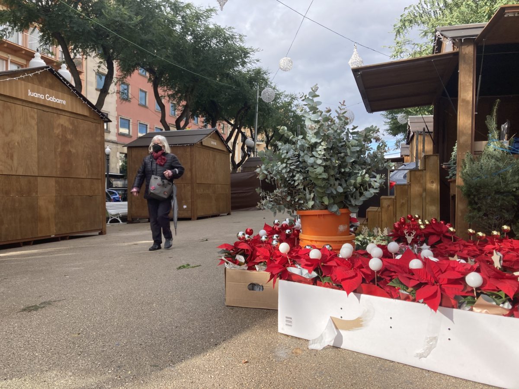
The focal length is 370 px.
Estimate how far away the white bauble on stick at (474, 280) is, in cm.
183.8
